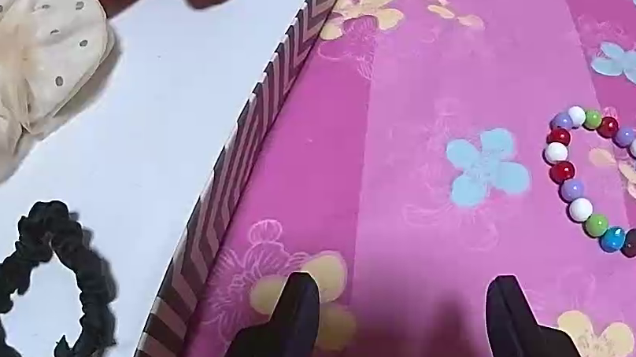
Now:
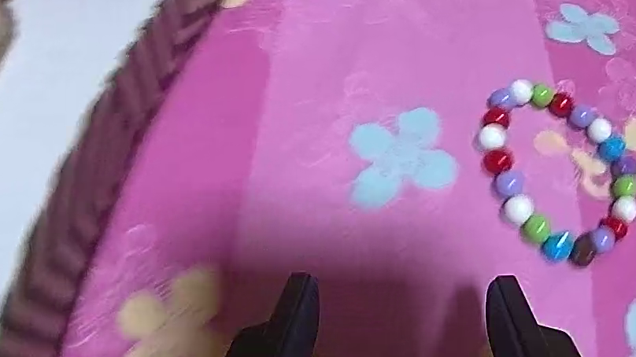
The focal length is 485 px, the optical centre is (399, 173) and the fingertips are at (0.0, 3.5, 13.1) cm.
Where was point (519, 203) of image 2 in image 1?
[581, 204]
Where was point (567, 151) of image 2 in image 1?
[614, 164]
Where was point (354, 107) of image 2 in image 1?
[444, 126]
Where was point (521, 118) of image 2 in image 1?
[577, 137]
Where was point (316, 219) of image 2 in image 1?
[422, 217]
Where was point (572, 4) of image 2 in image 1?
[610, 42]
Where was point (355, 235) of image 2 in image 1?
[454, 230]
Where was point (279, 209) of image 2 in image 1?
[391, 208]
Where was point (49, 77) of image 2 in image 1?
[169, 90]
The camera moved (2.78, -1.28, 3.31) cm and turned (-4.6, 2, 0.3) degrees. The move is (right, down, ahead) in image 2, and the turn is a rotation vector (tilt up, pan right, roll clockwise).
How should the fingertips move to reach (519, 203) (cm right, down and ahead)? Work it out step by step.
In image 1: (581, 204)
Lens distortion: too large to triangulate
Estimated depth ~ 15.7 cm
Right of the camera = (x - centre x) * depth / focal length = (519 - 399) * 15.7 / 485 = 3.9 cm
Down from the camera = (y - centre y) * depth / focal length = (203 - 173) * 15.7 / 485 = 1.0 cm
Offset = (right, down, depth) - fingertips = (3.9, 1.0, 15.7) - (0.0, 3.5, 13.1) = (3.9, -2.5, 2.6) cm
Between the fingers? no
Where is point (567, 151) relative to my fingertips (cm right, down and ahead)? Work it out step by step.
In image 1: (614, 164)
Lens distortion: too large to triangulate
Estimated depth ~ 17.9 cm
Right of the camera ~ 6.5 cm
Down from the camera ~ -0.9 cm
Offset = (right, down, depth) - fingertips = (6.5, -0.9, 17.9) - (0.0, 3.5, 13.1) = (6.5, -4.4, 4.8) cm
Between the fingers? no
